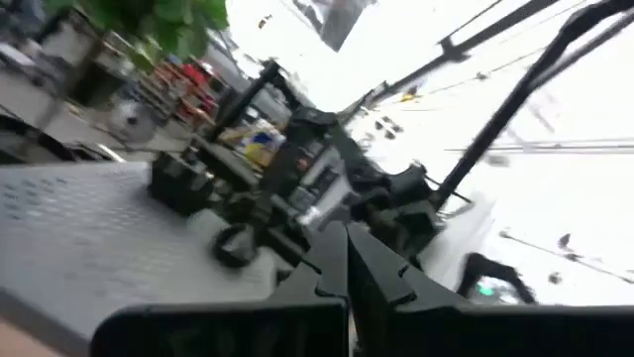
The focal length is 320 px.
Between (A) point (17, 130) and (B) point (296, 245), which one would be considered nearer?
(A) point (17, 130)

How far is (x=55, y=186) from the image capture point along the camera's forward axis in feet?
0.707

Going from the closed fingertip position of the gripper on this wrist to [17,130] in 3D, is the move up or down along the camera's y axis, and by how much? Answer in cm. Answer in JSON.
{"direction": "up", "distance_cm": 7.8}

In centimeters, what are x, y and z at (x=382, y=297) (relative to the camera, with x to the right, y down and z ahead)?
(1.3, 2.3, 6.5)

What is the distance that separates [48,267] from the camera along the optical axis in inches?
6.09

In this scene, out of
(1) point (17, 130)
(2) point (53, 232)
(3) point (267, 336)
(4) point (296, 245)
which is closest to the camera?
(3) point (267, 336)

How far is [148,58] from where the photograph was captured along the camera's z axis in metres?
0.369

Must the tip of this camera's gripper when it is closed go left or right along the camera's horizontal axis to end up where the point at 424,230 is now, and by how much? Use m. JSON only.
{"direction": "right", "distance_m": 0.145}

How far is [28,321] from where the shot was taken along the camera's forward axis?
0.133 metres

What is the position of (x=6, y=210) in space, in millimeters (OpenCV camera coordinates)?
(-165, 15, 168)

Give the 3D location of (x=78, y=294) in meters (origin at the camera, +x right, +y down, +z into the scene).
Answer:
(-0.117, 0.054, 0.154)

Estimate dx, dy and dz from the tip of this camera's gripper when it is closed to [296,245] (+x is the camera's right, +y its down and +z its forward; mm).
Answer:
(-76, 163, 806)

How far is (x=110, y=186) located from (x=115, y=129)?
279.5 centimetres

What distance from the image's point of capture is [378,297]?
0.067 meters

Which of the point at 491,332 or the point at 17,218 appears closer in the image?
the point at 491,332

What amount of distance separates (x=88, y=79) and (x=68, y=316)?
123.56 inches

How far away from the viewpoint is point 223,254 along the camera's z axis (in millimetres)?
294

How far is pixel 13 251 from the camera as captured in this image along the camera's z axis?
0.491 ft

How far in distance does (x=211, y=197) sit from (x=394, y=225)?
0.262 metres

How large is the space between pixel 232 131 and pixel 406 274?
1116mm

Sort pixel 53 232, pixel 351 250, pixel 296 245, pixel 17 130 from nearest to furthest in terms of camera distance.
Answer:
pixel 351 250 < pixel 53 232 < pixel 17 130 < pixel 296 245

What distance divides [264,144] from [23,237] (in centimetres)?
104.1

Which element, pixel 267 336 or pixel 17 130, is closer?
pixel 267 336

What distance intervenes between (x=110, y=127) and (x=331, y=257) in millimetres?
3077

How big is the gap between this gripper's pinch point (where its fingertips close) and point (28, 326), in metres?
0.140

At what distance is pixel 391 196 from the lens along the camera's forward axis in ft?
1.606

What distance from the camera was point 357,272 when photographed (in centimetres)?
8.4
